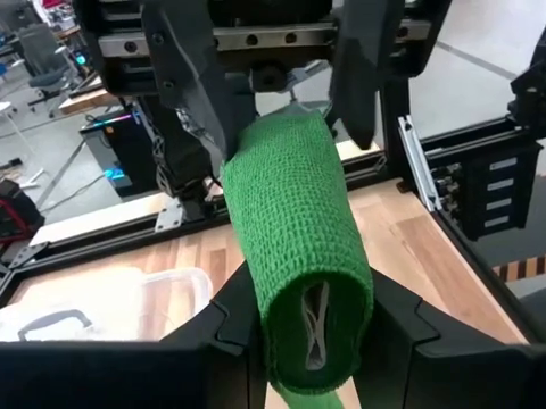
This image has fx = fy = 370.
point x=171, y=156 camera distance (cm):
58
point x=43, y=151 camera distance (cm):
380
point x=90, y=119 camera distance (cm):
231
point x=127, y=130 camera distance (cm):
225
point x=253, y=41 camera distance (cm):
19
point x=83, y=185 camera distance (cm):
288
